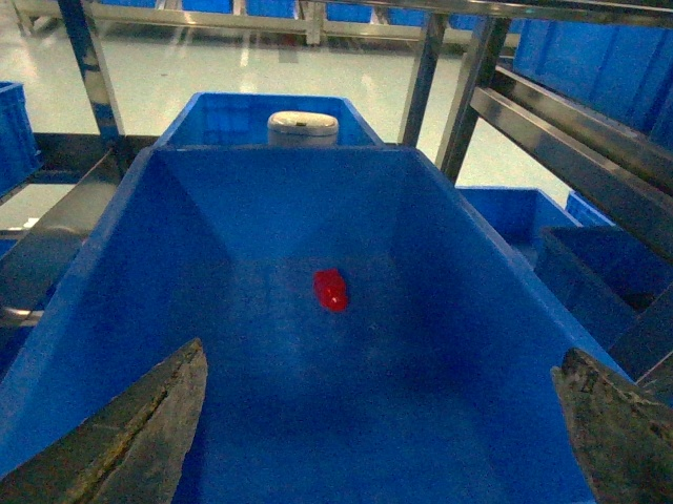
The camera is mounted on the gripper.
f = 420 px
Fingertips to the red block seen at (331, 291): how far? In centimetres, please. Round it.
44
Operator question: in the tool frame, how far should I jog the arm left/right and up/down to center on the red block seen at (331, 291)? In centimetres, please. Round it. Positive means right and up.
(-3, -23)
